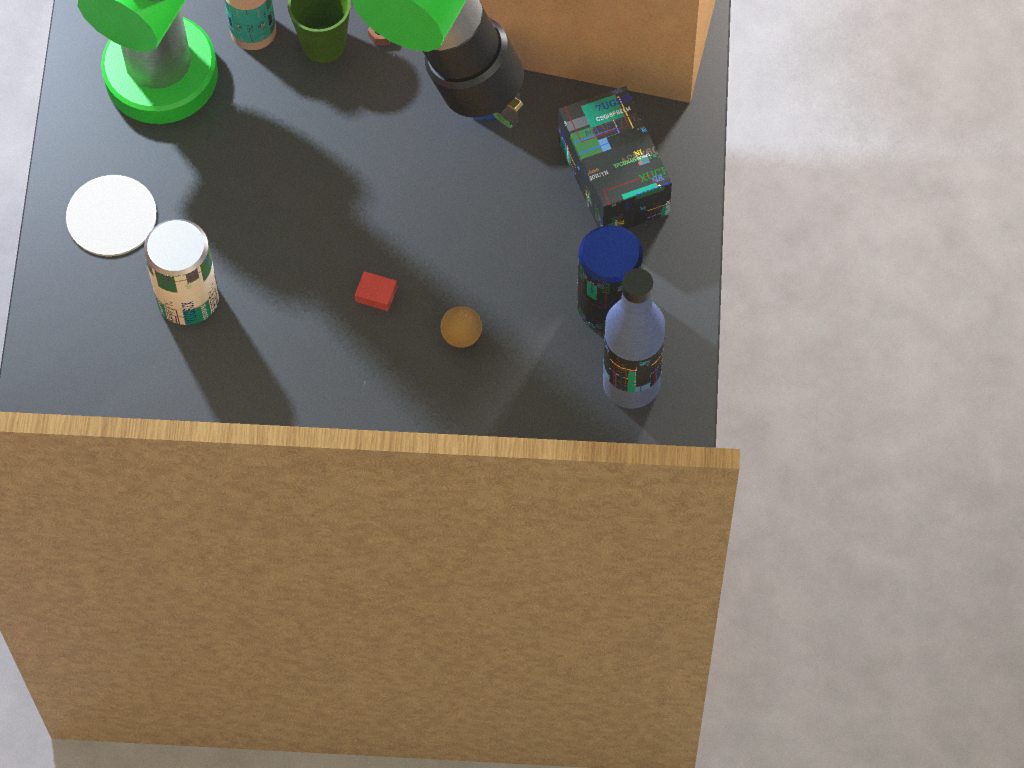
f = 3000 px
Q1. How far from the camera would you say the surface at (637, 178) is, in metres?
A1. From where the picture was taken, the surface at (637, 178) is about 3.15 m away.

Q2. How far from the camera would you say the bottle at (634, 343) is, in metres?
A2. From where the picture was taken, the bottle at (634, 343) is about 2.99 m away.

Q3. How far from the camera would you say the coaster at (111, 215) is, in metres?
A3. From where the picture was taken, the coaster at (111, 215) is about 3.22 m away.

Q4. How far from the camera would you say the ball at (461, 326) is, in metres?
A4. From where the picture was taken, the ball at (461, 326) is about 3.11 m away.

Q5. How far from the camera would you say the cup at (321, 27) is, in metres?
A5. From where the picture was taken, the cup at (321, 27) is about 3.31 m away.

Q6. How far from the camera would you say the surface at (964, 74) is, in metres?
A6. From where the picture was taken, the surface at (964, 74) is about 3.98 m away.

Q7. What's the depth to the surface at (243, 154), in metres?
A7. In camera coordinates, the surface at (243, 154) has a depth of 3.25 m.

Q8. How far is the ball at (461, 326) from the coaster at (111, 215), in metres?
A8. The distance of the ball at (461, 326) from the coaster at (111, 215) is about 0.41 m.

